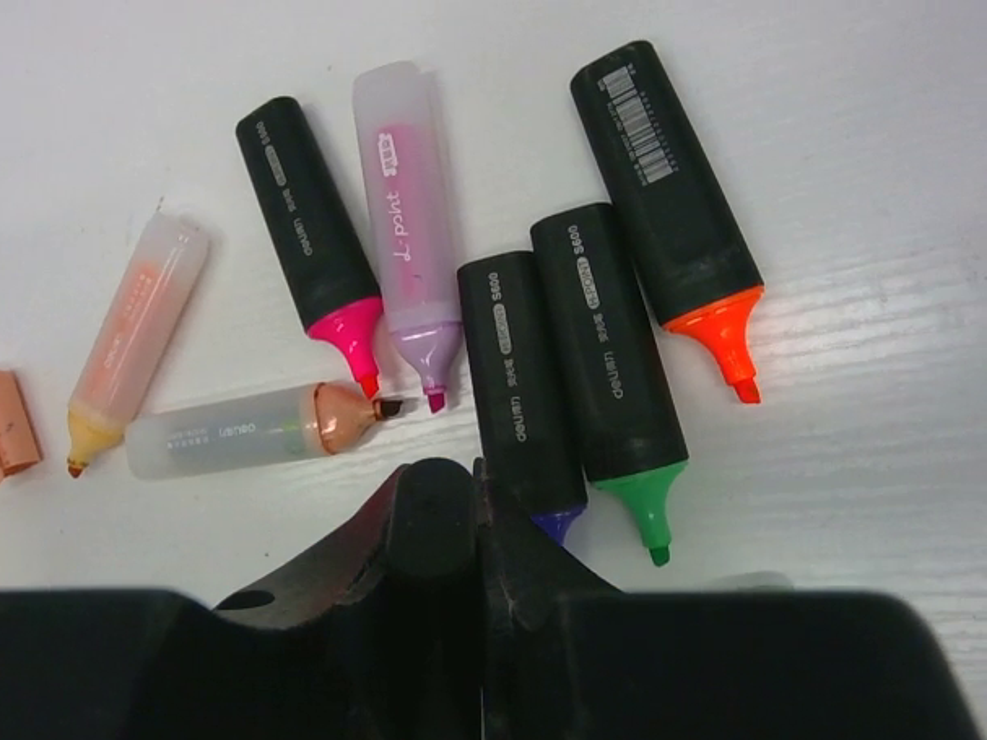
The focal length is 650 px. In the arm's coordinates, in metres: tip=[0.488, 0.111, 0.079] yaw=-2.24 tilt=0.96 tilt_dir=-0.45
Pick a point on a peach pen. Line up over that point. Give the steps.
Peach pen: at (132, 334)
Going straight down, the gripper lands at: (501, 464)
Offset right in the image ≈ -0.126 m
Offset up in the image ≈ 0.045 m
Image right, in the arm's axes = (cos(yaw), sin(yaw)) = (cos(-2.24), sin(-2.24)) = (-0.620, -0.784)
Image up, in the arm's axes = (-sin(yaw), cos(yaw)) = (0.784, -0.620)
Move = offset right · image right + offset up · image up = -0.126 · (-0.620, -0.784) + 0.045 · (0.784, -0.620) = (0.113, 0.071) m
Target = tip + move = (0.488, 0.111) + (0.113, 0.071) = (0.601, 0.182) m
Distance to move = √(0.113² + 0.071²) = 0.133 m
Lined up to begin with (within 0.02 m)? 0.133 ≥ 0.02, so no
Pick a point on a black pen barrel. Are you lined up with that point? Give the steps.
Black pen barrel: at (434, 524)
Going straight down, the gripper lands at: (501, 464)
Offset right in the image ≈ 0.015 m, after correcting for the viewing angle (in raw pixels, the point is left of the landing spot)
Offset up in the image ≈ -0.004 m
Image right, in the arm's axes = (cos(yaw), sin(yaw)) = (cos(-2.24), sin(-2.24)) = (-0.620, -0.784)
Image up, in the arm's axes = (-sin(yaw), cos(yaw)) = (0.784, -0.620)
Move = offset right · image right + offset up · image up = 0.015 · (-0.620, -0.784) + (-0.004) · (0.784, -0.620) = (-0.012, -0.009) m
Target = tip + move = (0.488, 0.111) + (-0.012, -0.009) = (0.476, 0.102) m
Distance to move = √((-0.012)² + (-0.009)²) = 0.015 m
Lined up (within 0.02 m)? 0.015 < 0.02, so yes
